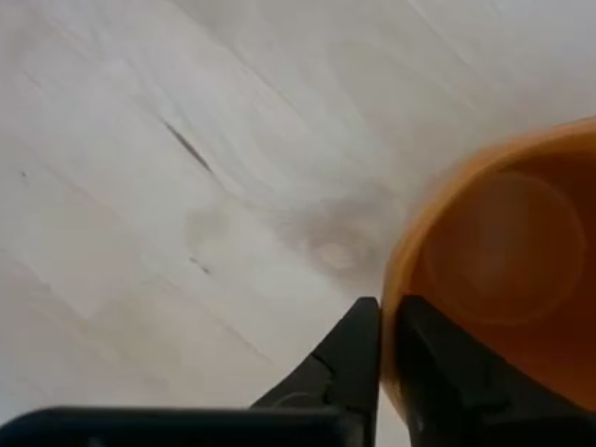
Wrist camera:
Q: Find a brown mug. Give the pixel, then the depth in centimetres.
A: (590, 261), 15.0 centimeters
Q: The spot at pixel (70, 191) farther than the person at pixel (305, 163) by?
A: I don't see any person in this image.
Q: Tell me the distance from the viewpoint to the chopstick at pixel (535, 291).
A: There isn't a chopstick in this view.
